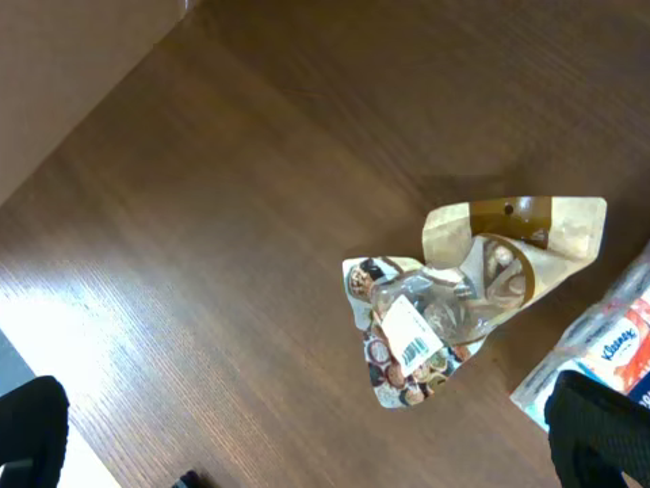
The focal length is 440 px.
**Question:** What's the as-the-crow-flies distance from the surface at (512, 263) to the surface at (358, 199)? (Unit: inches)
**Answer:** My estimate is 6.0 inches.

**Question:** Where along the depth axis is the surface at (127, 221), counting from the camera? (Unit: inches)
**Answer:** Around 17.9 inches.

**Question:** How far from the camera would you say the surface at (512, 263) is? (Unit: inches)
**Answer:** About 13.5 inches.

